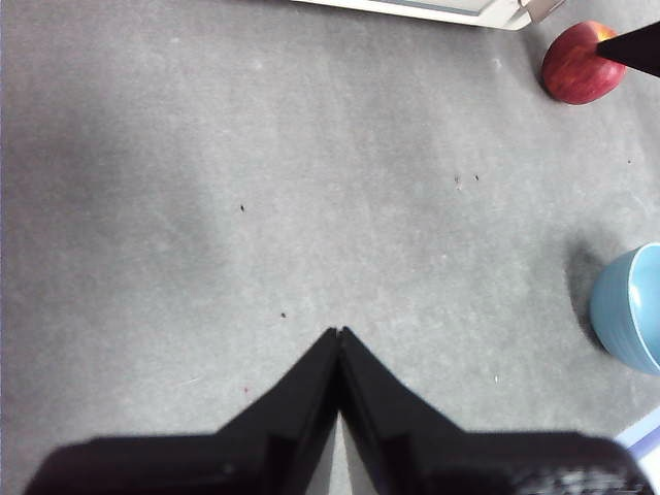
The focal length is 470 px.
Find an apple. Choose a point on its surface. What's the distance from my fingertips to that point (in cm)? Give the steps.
Where the fingertips would meet: pixel (341, 360), depth ≈ 12.3 cm
Apple: pixel (579, 65), depth ≈ 44.6 cm
Ahead = object depth - fingertip depth = 44.6 - 12.3 = 32.3 cm
Right of the fingertips ≈ 22.8 cm
Down from the fingertips ≈ -20.3 cm
Total distance = √(ahead² + right² + down²) = √(32.3² + 22.8² + (-20.3)²) = 44.4 cm
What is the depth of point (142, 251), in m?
0.27
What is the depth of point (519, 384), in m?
0.38
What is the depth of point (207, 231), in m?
0.29
